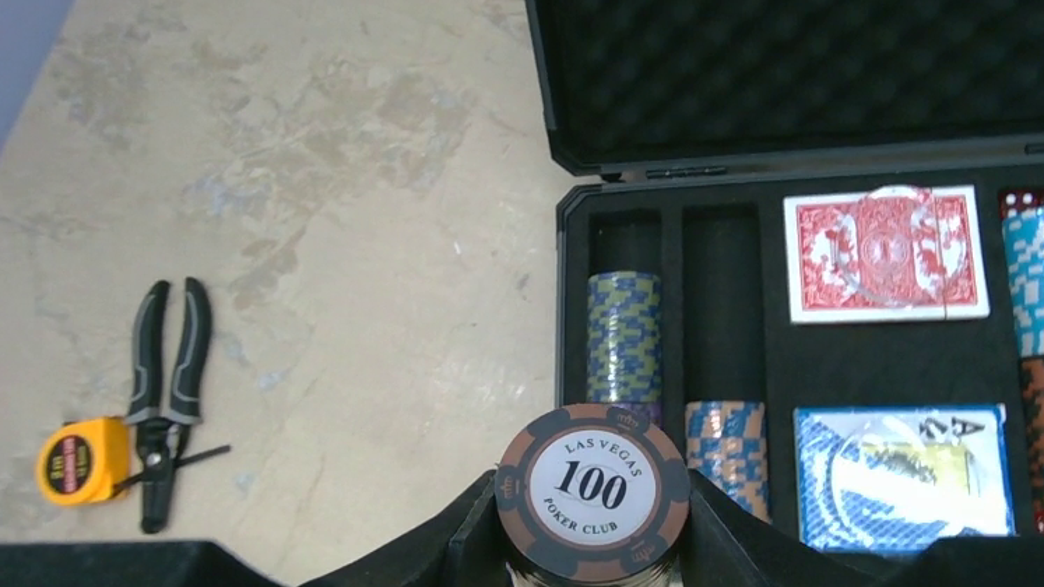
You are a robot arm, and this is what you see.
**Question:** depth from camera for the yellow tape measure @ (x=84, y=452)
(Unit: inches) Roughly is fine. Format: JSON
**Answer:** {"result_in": 16}

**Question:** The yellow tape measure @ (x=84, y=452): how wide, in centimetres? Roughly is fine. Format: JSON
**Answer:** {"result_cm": 6}

